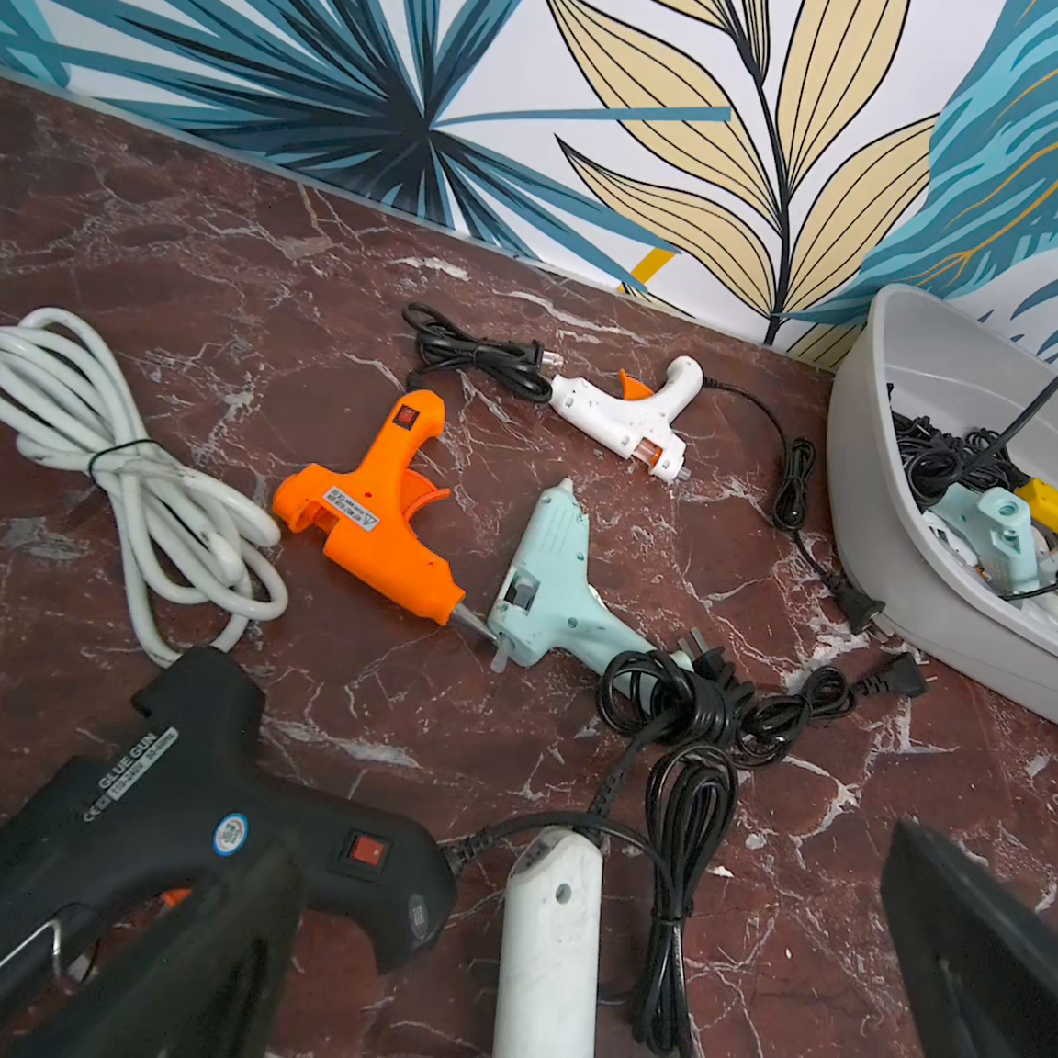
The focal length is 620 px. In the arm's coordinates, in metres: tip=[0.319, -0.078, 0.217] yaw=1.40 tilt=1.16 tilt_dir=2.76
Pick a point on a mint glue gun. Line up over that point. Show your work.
Mint glue gun: at (548, 612)
Spot straight below the gripper: (397, 935)
Offset right in the picture ≈ 0.057 m
Offset up in the picture ≈ 0.136 m
Picture right, in the arm's axes = (cos(yaw), sin(yaw)) = (cos(1.40), sin(1.40)) = (0.170, 0.985)
Picture up, in the arm's axes = (-sin(yaw), cos(yaw)) = (-0.985, 0.170)
Move = offset right × picture right + offset up × picture up = 0.057 × (0.170, 0.985) + 0.136 × (-0.985, 0.170) = (-0.124, 0.079) m
Goal = tip + move = (0.319, -0.078) + (-0.124, 0.079) = (0.195, 0.001) m
Distance to move = √((-0.124)² + 0.079²) = 0.147 m
Lined up already (within 0.02 m)? 0.147 ≥ 0.02, so no
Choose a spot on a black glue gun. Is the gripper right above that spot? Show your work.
Black glue gun: at (138, 826)
Spot straight below the gripper: (397, 935)
Offset right in the picture ≈ -0.088 m
Offset up in the picture ≈ 0.027 m
Picture right, in the arm's axes = (cos(yaw), sin(yaw)) = (cos(1.40), sin(1.40)) = (0.170, 0.985)
Picture up, in the arm's axes = (-sin(yaw), cos(yaw)) = (-0.985, 0.170)
Move = offset right × picture right + offset up × picture up = -0.088 × (0.170, 0.985) + 0.027 × (-0.985, 0.170) = (-0.042, -0.082) m
Goal = tip + move = (0.319, -0.078) + (-0.042, -0.082) = (0.277, -0.160) m
Distance to move = √((-0.042)² + (-0.082)²) = 0.092 m
Lined up (within 0.02 m)? 0.092 ≥ 0.02, so no
